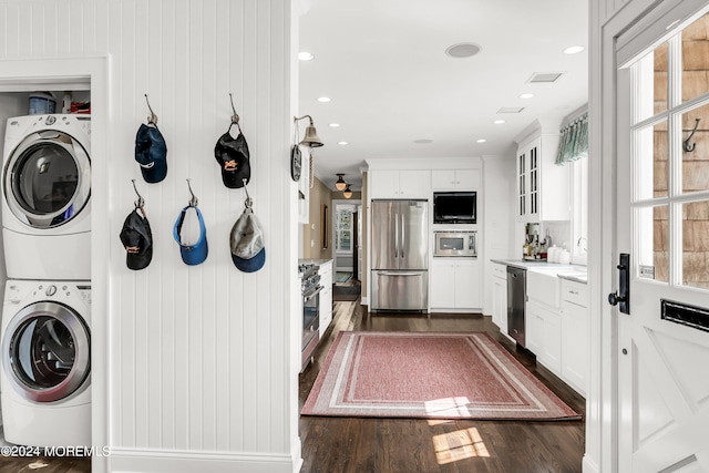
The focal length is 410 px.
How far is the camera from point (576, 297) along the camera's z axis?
120 inches

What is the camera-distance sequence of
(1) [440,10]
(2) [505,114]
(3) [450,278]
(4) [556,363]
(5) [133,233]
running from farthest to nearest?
(3) [450,278]
(2) [505,114]
(4) [556,363]
(1) [440,10]
(5) [133,233]

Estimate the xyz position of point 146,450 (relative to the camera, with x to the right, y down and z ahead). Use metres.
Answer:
(-1.03, 1.06, 2.01)

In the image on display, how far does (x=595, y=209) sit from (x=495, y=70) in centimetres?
170

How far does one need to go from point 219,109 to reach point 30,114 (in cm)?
119

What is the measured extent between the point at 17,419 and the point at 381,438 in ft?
6.60

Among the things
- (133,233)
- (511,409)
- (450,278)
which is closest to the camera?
(133,233)

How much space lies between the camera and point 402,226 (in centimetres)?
640

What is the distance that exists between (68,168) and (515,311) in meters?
4.13

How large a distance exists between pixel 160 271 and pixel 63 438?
1.08 m

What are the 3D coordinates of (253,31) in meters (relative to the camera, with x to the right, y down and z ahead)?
(-0.49, -0.99, 1.96)

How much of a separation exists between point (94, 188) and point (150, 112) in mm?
472

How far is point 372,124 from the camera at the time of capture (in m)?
4.58

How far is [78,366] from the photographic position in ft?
7.04

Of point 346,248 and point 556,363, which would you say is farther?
point 346,248

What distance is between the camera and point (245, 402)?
1984 millimetres

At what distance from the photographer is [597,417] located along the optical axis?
1876 mm

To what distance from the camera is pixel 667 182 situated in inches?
58.3

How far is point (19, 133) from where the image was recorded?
2174 millimetres

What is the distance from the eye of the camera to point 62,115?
2164 millimetres

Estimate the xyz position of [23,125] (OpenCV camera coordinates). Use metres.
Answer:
(-1.77, -0.59, 2.17)

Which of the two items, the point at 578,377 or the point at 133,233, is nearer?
the point at 133,233

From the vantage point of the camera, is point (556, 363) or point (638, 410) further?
point (556, 363)
